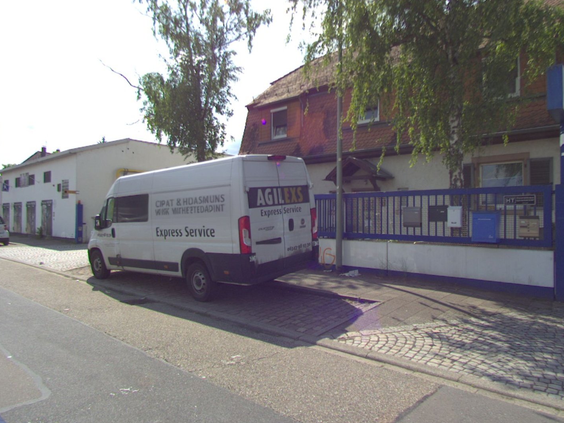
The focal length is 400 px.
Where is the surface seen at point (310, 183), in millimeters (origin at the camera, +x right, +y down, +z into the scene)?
(576, -531, 7761)

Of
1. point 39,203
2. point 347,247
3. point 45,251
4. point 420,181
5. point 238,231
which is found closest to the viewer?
point 238,231

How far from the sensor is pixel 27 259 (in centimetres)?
1510

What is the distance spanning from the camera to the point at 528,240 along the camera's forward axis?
6.87 meters

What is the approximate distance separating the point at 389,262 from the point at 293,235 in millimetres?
2646

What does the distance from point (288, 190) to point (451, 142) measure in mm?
4010

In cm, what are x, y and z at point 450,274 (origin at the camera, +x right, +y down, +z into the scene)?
(334, 122, 776)

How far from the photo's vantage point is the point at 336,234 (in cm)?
958

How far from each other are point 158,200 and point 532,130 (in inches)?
371

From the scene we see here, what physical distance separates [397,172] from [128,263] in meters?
8.92

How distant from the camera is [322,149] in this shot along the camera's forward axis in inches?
594

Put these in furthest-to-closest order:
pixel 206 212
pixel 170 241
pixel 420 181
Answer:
1. pixel 420 181
2. pixel 170 241
3. pixel 206 212

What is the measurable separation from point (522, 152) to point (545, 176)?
2.93 feet

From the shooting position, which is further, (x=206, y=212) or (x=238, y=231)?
(x=206, y=212)

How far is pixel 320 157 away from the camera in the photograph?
14841 millimetres

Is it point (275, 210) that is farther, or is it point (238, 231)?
point (275, 210)

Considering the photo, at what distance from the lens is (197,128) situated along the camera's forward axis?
13577mm

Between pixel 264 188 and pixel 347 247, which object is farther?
pixel 347 247

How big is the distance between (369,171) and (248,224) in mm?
7389

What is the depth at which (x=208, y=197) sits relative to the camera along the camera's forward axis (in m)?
6.88

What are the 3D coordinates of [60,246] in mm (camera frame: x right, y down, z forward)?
(-11427, 1766, 20637)

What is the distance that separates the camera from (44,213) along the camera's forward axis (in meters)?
23.7

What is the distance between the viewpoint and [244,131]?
62.2ft
